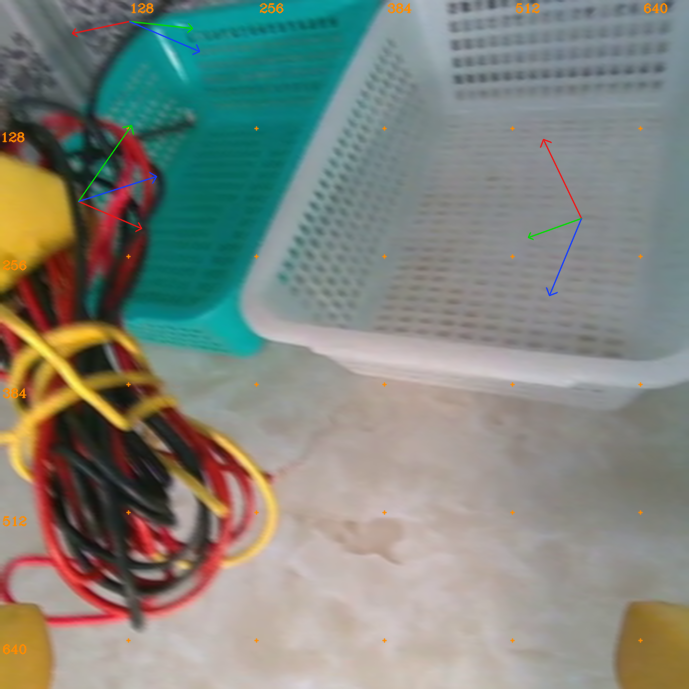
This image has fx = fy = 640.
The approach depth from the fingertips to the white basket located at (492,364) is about 22 cm.
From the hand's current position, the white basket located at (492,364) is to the right.
